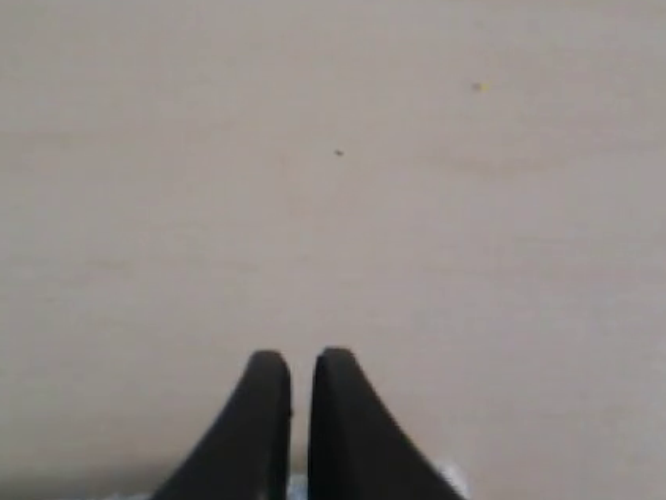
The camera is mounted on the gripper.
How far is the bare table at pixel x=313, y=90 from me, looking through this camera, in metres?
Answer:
0.17 m
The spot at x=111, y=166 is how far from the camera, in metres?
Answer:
0.15 m
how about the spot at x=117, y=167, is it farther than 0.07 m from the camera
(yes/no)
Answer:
yes
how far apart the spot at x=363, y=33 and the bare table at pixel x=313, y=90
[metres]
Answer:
0.02 m
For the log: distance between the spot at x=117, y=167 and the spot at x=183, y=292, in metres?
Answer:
0.03 m
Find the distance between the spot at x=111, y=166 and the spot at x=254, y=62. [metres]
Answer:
0.04 m
